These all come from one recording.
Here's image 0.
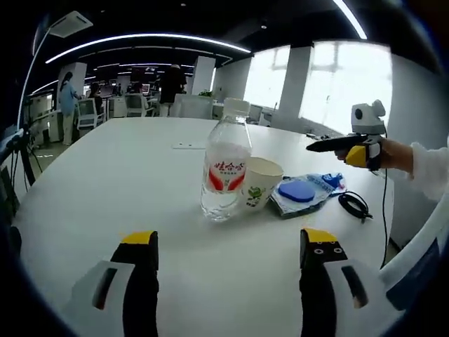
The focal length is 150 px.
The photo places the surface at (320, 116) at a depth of 222.7 centimetres.
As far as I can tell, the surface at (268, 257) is 17.0 centimetres from the camera.
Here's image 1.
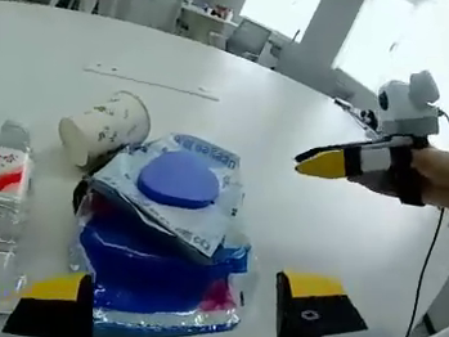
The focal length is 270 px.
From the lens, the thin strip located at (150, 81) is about 50.7 centimetres away.
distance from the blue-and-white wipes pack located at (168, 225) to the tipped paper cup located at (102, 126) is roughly 13.0 centimetres
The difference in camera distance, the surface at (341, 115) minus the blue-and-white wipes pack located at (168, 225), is 108.0 centimetres.
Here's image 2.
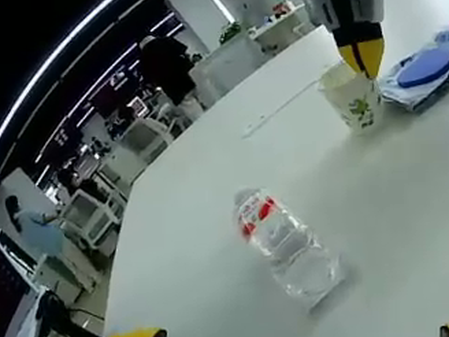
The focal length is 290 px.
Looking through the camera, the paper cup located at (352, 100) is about 30.0 centimetres away.
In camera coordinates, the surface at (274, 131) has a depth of 52.6 centimetres.
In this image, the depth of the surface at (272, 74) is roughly 88.8 centimetres.
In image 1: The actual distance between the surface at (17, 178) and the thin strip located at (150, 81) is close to 40.4 centimetres.
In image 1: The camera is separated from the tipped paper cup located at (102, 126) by 23.8 centimetres.
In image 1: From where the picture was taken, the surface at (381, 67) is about 224.1 centimetres away.
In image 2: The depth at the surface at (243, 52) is 173.4 centimetres.
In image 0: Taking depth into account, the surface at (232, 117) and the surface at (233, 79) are 588.0 centimetres apart.
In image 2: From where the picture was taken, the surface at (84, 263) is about 328.5 centimetres away.
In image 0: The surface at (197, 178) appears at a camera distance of 31.7 centimetres.
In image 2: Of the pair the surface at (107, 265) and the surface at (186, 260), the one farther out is the surface at (107, 265).
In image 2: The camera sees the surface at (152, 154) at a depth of 303.9 centimetres.
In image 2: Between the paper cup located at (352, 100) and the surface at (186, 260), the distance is 31.4 centimetres.
